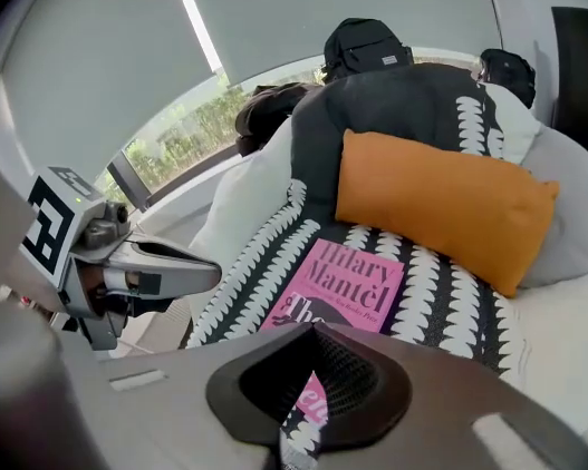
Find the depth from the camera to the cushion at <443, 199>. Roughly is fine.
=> Maybe 0.17 metres.
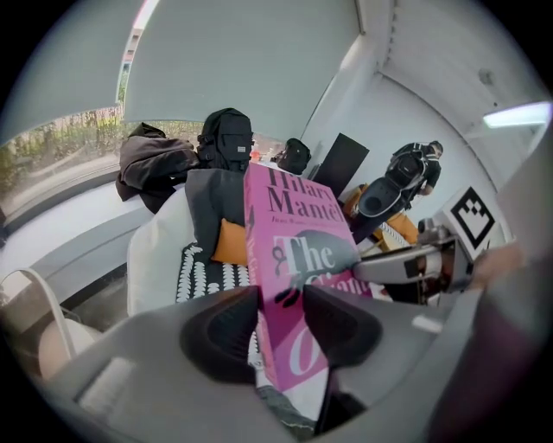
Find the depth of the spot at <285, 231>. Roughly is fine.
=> Maybe 0.12 metres.
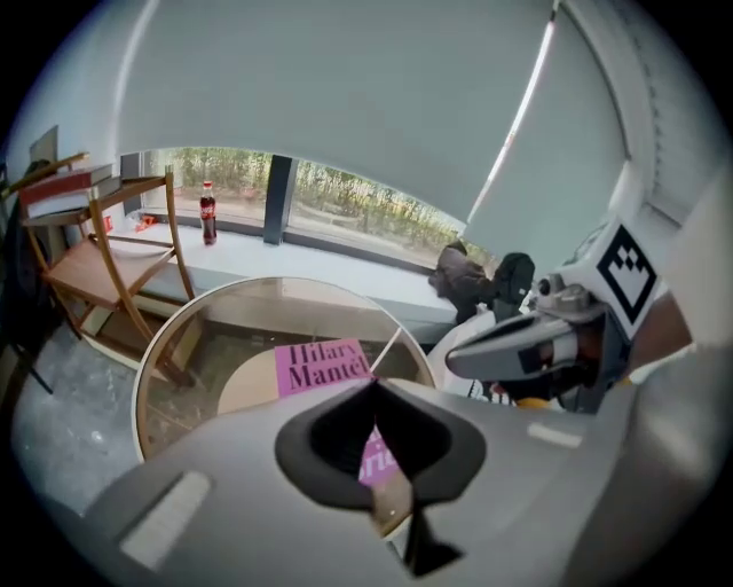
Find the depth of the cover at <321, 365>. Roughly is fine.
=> Maybe 0.28 metres.
